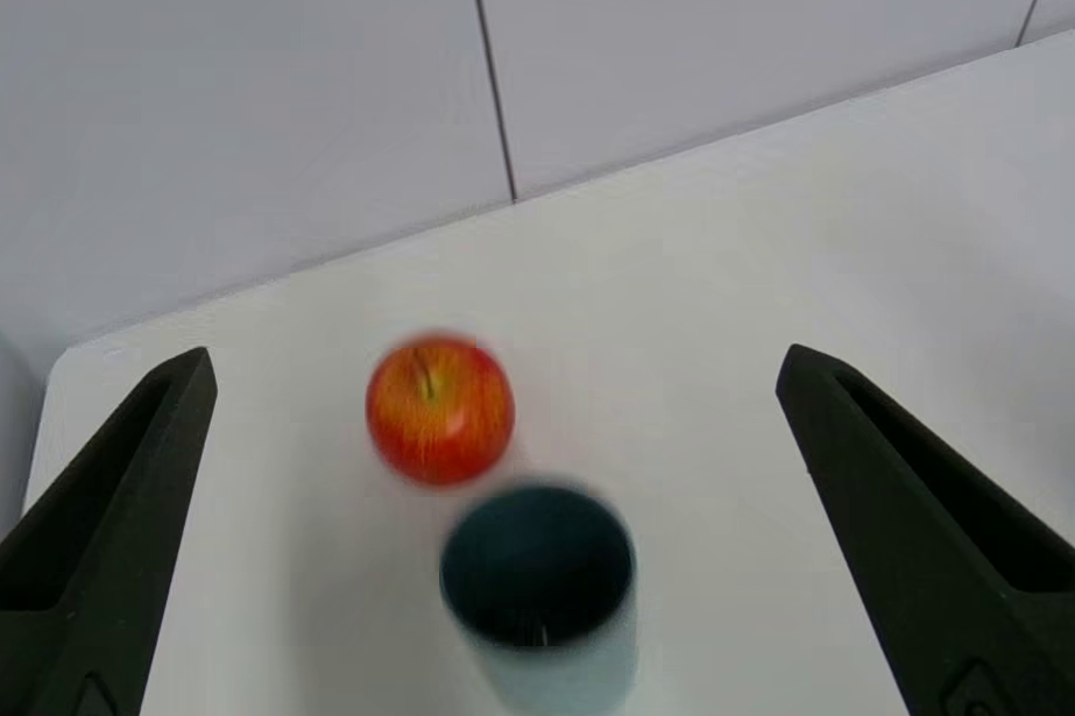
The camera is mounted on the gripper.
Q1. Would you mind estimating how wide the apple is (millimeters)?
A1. roughly 73 mm

